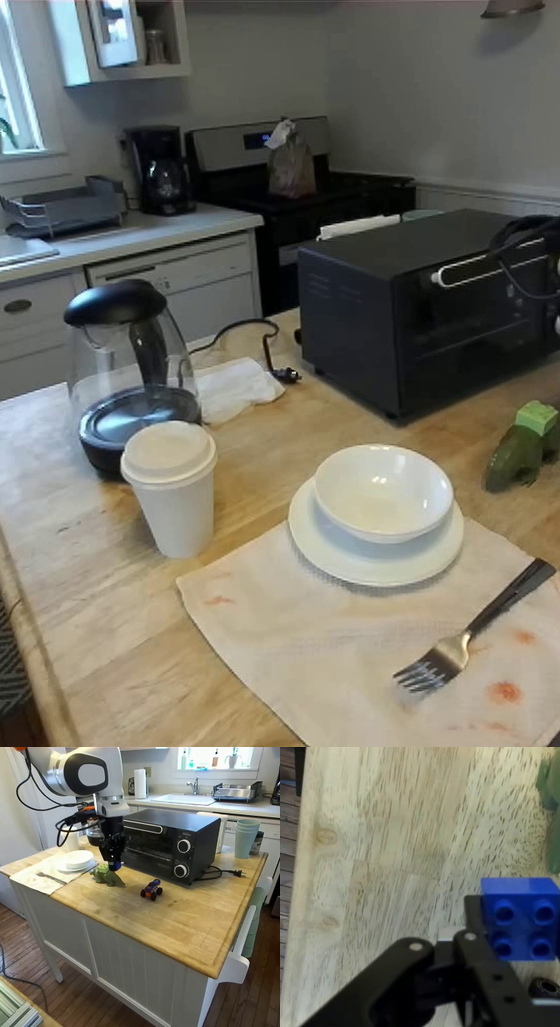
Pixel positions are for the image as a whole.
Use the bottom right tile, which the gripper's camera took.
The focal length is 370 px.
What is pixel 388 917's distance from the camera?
0.940 feet

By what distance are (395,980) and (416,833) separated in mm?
168

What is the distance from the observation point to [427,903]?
0.914ft

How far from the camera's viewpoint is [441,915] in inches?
11.08

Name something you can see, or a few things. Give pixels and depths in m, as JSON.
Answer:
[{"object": "black tyre", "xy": [546, 987], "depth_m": 0.287}, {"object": "blue toy brick", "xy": [520, 927], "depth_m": 0.154}]

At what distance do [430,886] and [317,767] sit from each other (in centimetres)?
11.2

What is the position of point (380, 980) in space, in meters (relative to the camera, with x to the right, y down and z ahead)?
(-0.011, 0.026, 0.104)

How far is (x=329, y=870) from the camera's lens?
277 millimetres

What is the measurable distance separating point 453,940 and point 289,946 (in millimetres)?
218

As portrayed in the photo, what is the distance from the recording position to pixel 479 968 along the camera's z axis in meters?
0.101

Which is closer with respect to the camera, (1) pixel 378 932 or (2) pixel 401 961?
(2) pixel 401 961

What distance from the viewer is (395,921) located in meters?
0.288

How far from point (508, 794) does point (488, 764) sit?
2.4cm

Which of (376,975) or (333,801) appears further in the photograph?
(333,801)

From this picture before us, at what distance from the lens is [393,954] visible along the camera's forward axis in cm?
11.6

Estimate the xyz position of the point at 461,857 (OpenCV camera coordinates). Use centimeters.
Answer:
(3.0, -2.1, 26.2)

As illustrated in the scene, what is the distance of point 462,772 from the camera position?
23.9 cm

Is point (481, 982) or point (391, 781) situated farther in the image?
point (391, 781)
